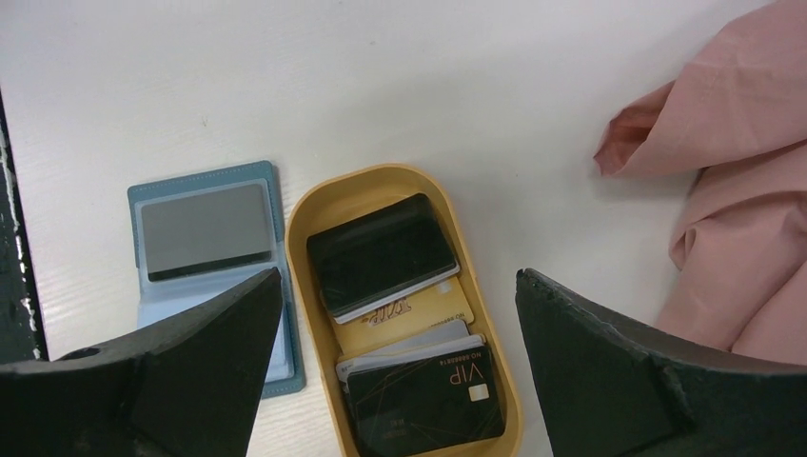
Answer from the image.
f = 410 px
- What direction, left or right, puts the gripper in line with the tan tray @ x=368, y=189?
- left
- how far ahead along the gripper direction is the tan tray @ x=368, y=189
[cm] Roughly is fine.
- 11 centimetres
